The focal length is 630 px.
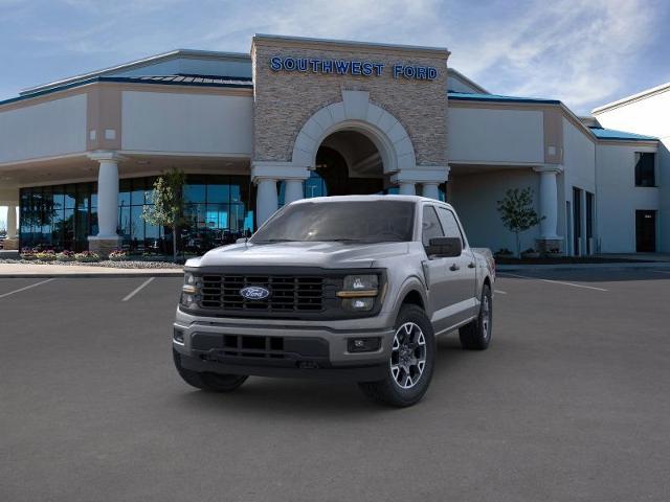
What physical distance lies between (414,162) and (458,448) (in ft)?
83.9

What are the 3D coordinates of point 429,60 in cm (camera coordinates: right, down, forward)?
(440, -888, 2931)

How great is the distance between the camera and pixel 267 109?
91.1 feet

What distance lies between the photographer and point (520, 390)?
19.7 feet

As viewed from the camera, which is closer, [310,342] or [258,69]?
[310,342]

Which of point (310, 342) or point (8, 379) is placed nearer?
point (310, 342)

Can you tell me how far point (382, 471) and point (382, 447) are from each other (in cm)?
45

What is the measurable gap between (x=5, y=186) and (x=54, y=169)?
11814 mm

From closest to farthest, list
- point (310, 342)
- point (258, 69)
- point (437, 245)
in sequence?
1. point (310, 342)
2. point (437, 245)
3. point (258, 69)

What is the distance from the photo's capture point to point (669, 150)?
42.0m

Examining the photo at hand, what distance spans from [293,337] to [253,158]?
77.8 feet

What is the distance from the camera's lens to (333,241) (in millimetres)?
6117

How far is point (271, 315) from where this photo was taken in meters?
5.09

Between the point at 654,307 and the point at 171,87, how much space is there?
22.7 meters

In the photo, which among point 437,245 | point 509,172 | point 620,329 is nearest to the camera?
point 437,245

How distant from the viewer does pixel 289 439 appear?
456 centimetres

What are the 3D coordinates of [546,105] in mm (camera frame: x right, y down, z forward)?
(10708, -7377, 31859)

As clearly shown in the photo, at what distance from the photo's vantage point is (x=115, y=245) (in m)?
29.3

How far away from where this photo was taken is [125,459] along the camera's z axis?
13.6 ft

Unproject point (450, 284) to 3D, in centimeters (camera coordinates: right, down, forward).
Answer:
(126, 37, 686)

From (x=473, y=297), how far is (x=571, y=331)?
2756 millimetres

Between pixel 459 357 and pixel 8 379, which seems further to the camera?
pixel 459 357

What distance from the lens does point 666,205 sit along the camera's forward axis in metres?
42.6
